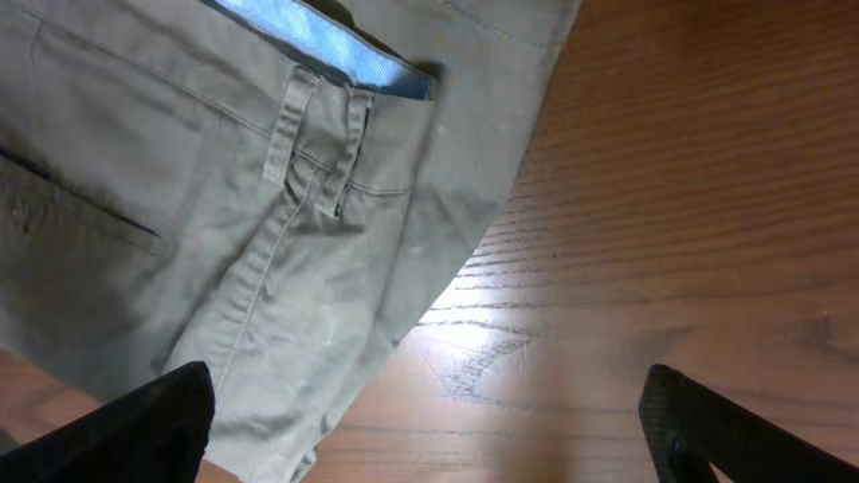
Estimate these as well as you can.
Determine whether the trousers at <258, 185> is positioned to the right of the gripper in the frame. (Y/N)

N

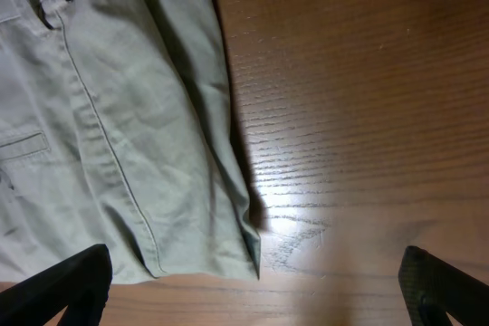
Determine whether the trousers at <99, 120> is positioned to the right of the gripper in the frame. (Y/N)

N

